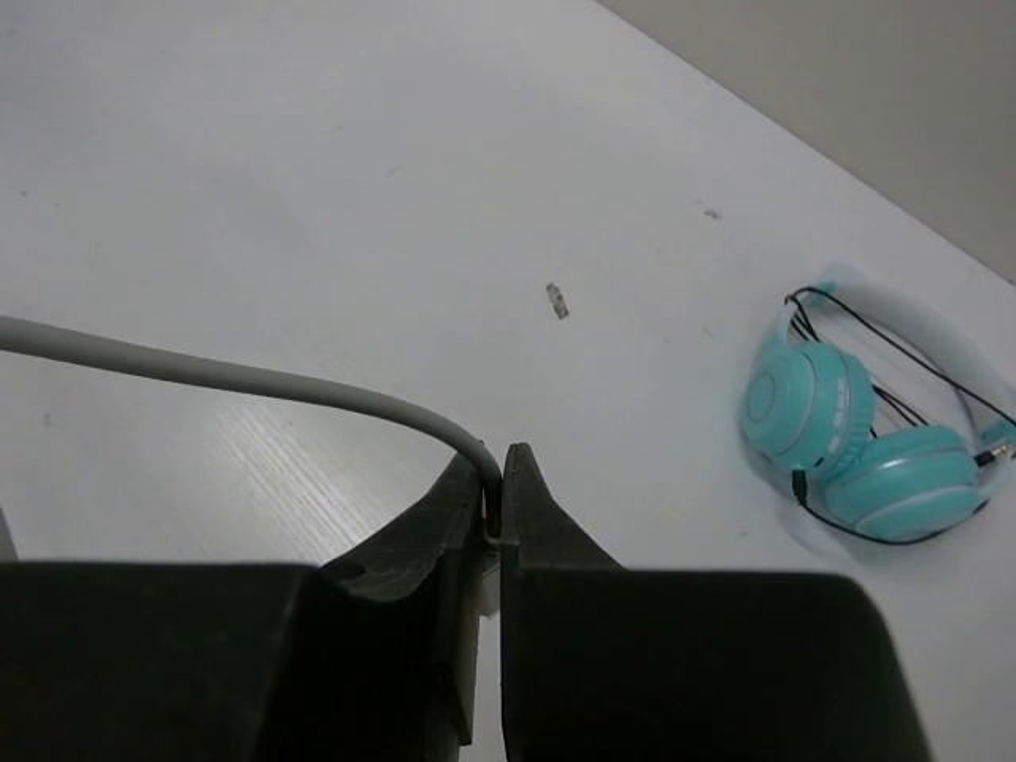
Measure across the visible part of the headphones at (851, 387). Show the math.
Real span ≈ 16.2 cm
Endpoints: (780, 316), (975, 512)
Apparent span = sqrt((975 - 780)^2 + (512 - 316)^2) = 276 px
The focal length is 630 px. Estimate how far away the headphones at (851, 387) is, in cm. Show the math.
Depth = focal length * real span / apparent span = 630 * 16.2 / 276 = 37.0 cm
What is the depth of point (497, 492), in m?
0.111
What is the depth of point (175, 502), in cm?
36.2
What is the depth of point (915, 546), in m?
0.406
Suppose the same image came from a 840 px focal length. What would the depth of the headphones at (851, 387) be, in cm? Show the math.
Depth = focal length * real span / apparent span = 840 * 16.2 / 276 = 49.3 cm
